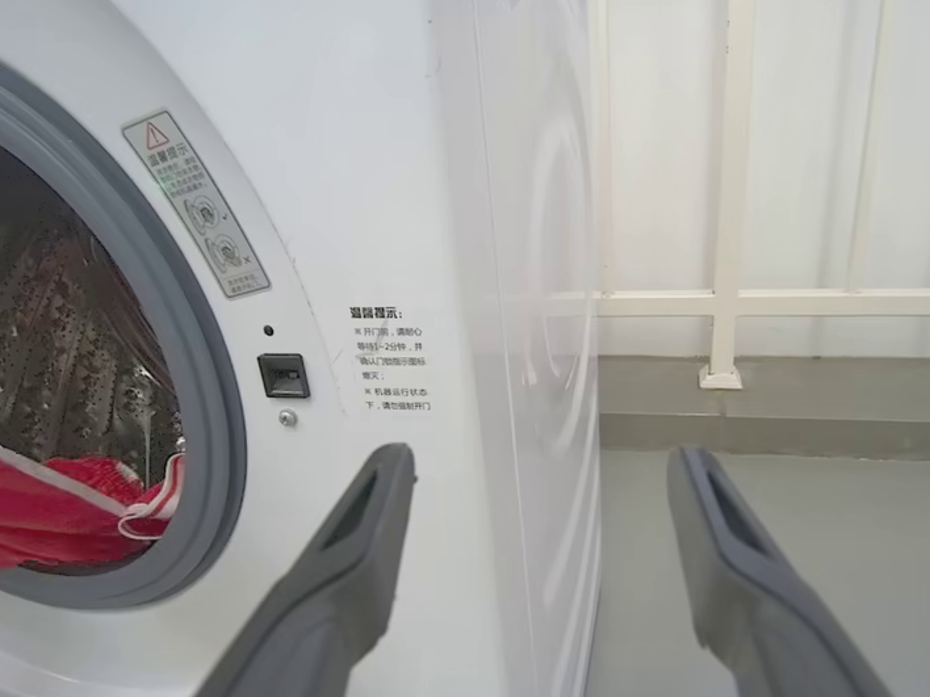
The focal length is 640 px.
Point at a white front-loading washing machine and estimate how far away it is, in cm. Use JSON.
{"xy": [137, 145], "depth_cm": 27.5}
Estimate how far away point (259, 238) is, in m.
0.280
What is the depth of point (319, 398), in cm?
30.9
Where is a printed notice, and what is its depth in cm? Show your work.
Pixel: (394, 390)
Endpoints: (387, 307), (397, 414)
Size in pixels = sqrt((397 - 387)^2 + (414 - 307)^2) = 107 px
True size ≈ 4.7 cm
Depth = focal length * true size / size in pixels = 640 * 4.7 / 107 = 28.1 cm
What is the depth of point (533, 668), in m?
0.401
